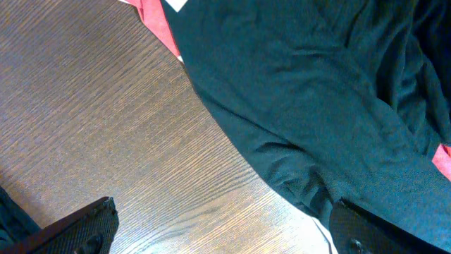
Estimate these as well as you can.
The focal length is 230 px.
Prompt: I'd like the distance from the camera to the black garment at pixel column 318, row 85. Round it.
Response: 25 centimeters

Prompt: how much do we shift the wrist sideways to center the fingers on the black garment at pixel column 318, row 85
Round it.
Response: 10 centimeters right

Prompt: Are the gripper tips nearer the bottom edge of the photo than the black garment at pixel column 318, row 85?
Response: yes

